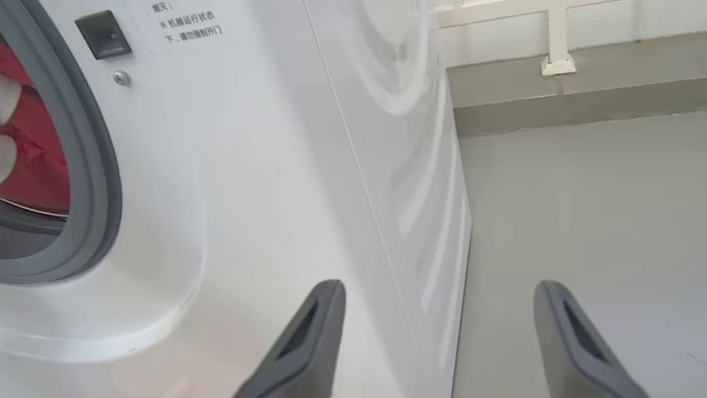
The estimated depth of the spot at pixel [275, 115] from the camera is 25.8 centimetres.
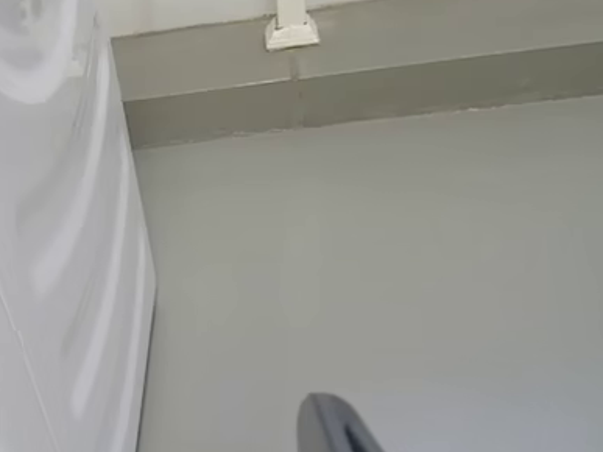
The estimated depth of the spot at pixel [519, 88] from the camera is 114.1 centimetres.
